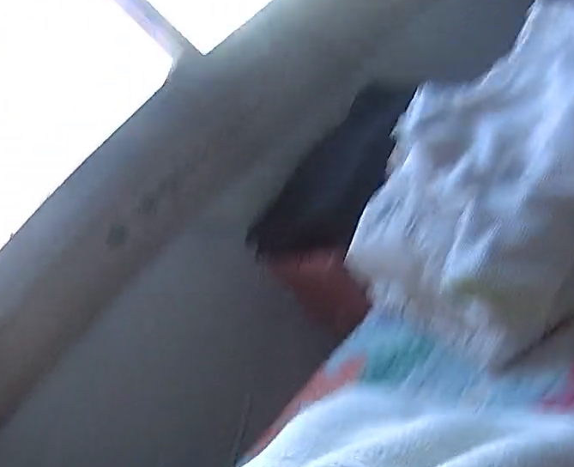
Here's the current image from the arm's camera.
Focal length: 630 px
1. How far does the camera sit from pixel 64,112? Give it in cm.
Pixel 64,112 has a depth from the camera of 100 cm.
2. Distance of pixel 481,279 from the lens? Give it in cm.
The distance from the camera to pixel 481,279 is 44 cm.
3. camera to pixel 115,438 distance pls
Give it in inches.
Pixel 115,438 sits 39 in from the camera.
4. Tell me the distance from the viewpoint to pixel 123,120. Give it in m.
Pixel 123,120 lies at roughly 0.99 m from the camera.
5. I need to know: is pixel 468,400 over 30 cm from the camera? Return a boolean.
true
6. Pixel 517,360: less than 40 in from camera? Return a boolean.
true
